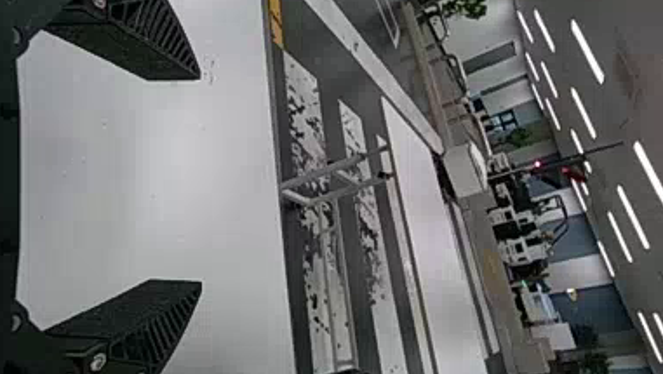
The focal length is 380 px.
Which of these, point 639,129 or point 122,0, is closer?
point 122,0

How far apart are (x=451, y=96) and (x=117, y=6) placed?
25.032ft

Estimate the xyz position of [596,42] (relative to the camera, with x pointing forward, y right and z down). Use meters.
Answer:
(5.297, 3.809, -2.085)

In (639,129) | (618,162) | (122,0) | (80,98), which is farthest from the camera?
(618,162)

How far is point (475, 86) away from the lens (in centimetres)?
1061.0

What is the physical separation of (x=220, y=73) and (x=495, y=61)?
435.90 inches

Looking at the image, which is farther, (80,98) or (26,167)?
(80,98)

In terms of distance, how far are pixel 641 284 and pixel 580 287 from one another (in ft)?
8.798

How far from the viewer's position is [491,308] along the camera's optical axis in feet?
19.371

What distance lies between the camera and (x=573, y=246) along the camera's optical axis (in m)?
9.954

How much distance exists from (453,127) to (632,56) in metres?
2.960

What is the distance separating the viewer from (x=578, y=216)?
9.929 meters

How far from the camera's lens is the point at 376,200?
3063 mm

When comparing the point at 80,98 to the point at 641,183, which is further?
the point at 641,183

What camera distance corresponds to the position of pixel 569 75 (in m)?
7.159

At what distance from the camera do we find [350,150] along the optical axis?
9.581 ft

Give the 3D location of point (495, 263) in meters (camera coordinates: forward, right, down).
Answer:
(6.249, 2.711, 1.269)

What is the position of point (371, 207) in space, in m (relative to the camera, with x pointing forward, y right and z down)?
(2.922, 0.308, 0.159)

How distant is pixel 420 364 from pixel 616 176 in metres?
5.883

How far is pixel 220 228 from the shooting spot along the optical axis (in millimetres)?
497

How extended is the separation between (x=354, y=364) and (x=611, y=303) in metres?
10.831

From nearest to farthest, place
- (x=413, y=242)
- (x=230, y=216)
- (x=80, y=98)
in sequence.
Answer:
(x=80, y=98) < (x=230, y=216) < (x=413, y=242)

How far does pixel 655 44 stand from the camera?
378.5 centimetres
